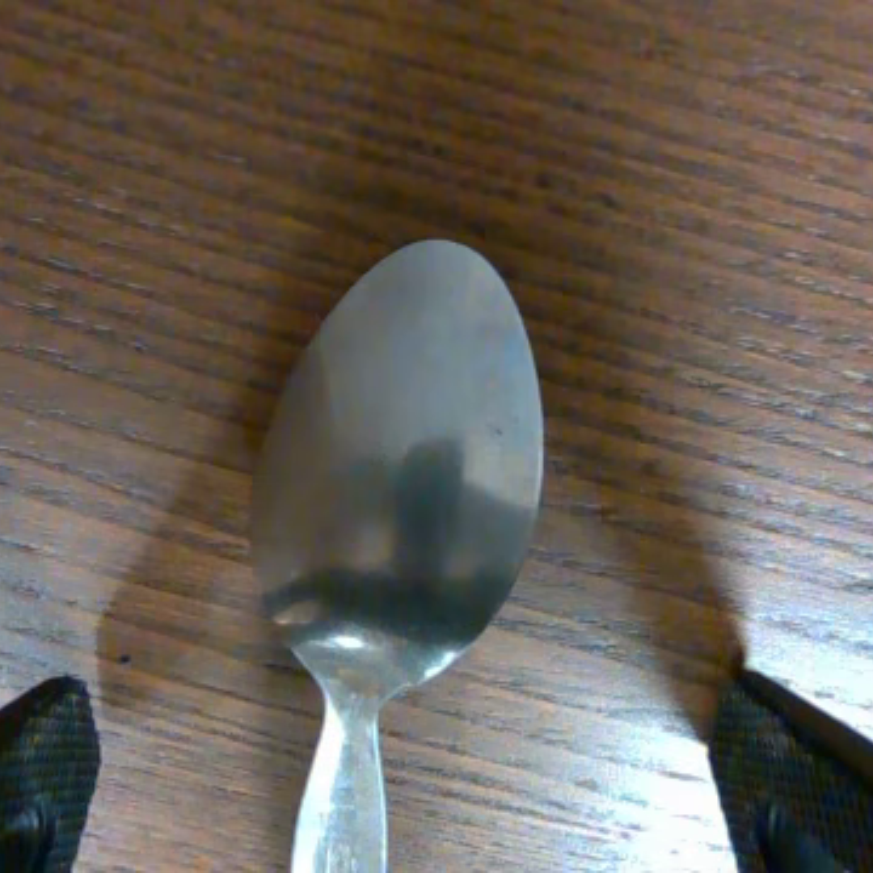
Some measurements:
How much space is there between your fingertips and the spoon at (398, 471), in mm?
36
